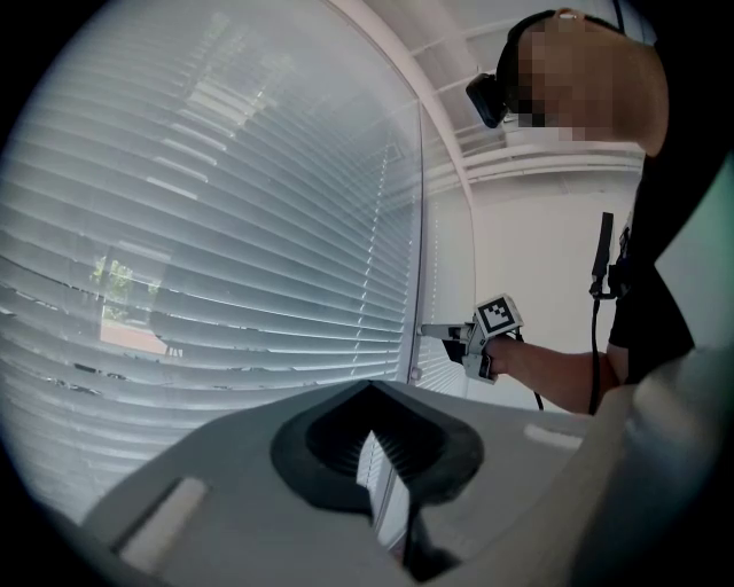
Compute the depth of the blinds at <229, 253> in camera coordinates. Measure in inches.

Roughly 5.9 inches.

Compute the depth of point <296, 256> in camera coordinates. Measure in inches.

Roughly 8.4 inches.

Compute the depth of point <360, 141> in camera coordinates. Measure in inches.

Roughly 12.1 inches.

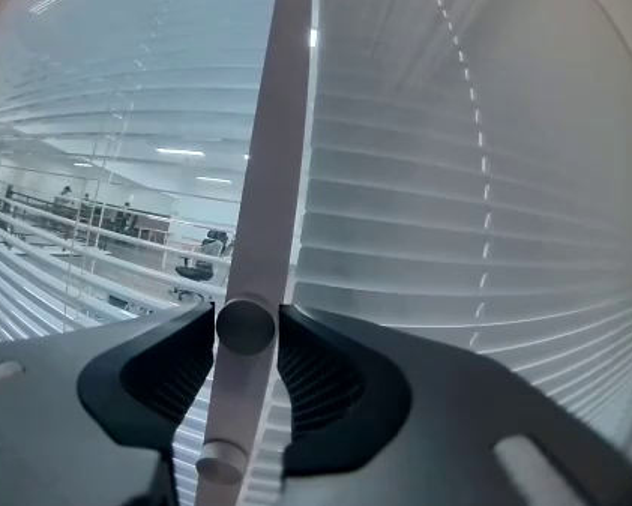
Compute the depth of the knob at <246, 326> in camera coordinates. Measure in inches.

Roughly 4.0 inches.

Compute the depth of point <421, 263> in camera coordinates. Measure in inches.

Roughly 7.8 inches.

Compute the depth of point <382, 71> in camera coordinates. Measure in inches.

Roughly 6.9 inches.

